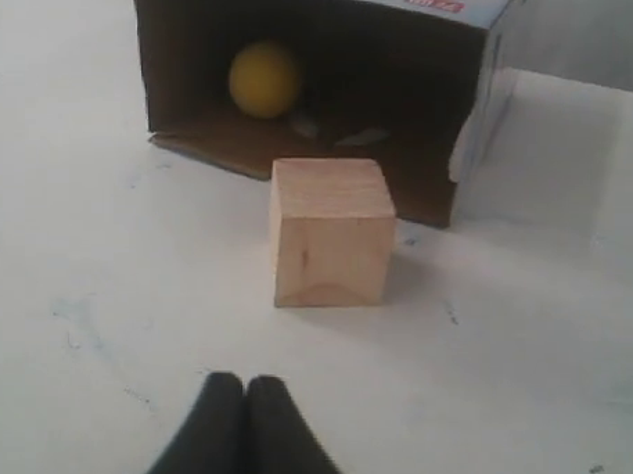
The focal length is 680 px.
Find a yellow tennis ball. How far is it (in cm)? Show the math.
Location: (266, 74)
Edges: (248, 46), (282, 114)
Size in pixels = √((282 − 248)² + (114 − 46)²) = 76 px
True size ≈ 5.9 cm
Distance = focal length × true size ÷ size in pixels = 680 × 5.9 ÷ 76 = 52.8 cm
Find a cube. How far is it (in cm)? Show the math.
Location: (331, 204)
Edges: (333, 158), (333, 305)
Size in pixels = 305 − 158 = 147 px
True size ≈ 8.3 cm
Distance = focal length × true size ÷ size in pixels = 680 × 8.3 ÷ 147 = 38.4 cm
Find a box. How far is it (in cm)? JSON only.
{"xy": [340, 4], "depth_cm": 39.7}
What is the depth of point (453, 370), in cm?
34.5
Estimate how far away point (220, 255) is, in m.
0.414
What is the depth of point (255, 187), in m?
0.474
